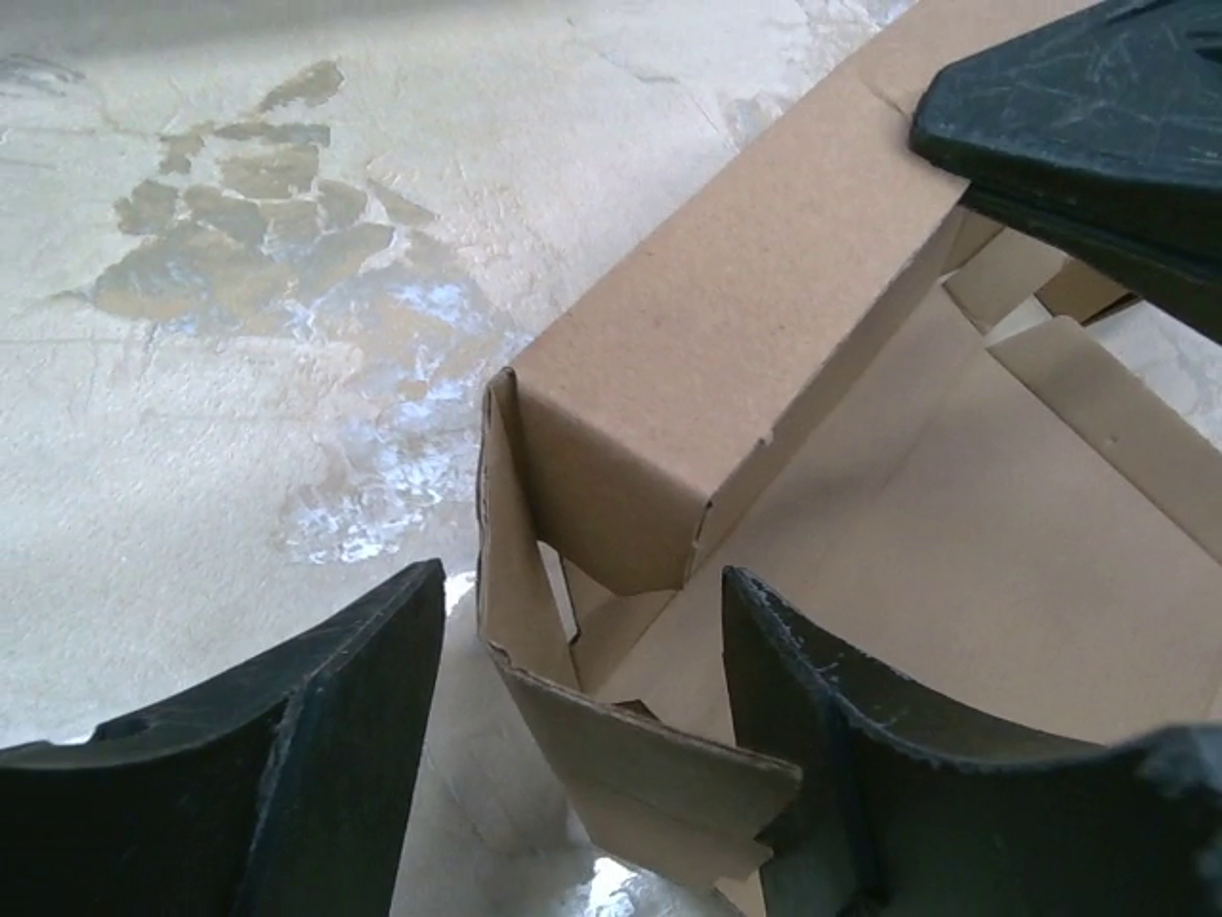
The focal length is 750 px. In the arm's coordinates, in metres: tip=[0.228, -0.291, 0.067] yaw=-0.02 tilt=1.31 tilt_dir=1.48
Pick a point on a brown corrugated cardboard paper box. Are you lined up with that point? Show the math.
Brown corrugated cardboard paper box: pixel (778, 400)
Where the gripper would land, going straight down: (582, 587)
Offset right in the picture ≈ 0.007 m
Offset up in the picture ≈ 0.004 m
Picture right, in the arm's axes = (cos(yaw), sin(yaw)) = (cos(-0.02), sin(-0.02)) = (1.000, -0.020)
Picture up, in the arm's axes = (-sin(yaw), cos(yaw)) = (0.020, 1.000)
Move = offset right × picture right + offset up × picture up = 0.007 × (1.000, -0.020) + 0.004 × (0.020, 1.000) = (0.007, 0.004) m
Target = tip + move = (0.228, -0.291) + (0.007, 0.004) = (0.235, -0.287) m
Distance to move = √(0.007² + 0.004²) = 0.008 m
Lined up (within 0.02 m)? 0.008 < 0.02, so yes
